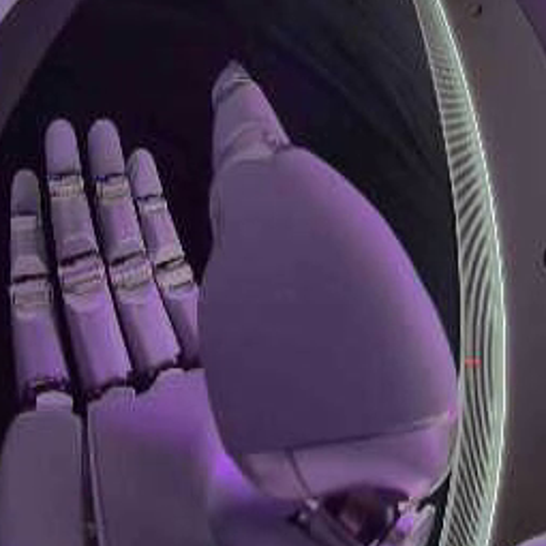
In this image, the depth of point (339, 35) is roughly 100.6 cm.
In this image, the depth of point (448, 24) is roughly 147.6 cm.
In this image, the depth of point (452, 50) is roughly 142.8 cm.
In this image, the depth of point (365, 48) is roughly 109.6 cm.
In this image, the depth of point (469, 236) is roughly 122.3 cm.
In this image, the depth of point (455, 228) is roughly 127.9 cm.
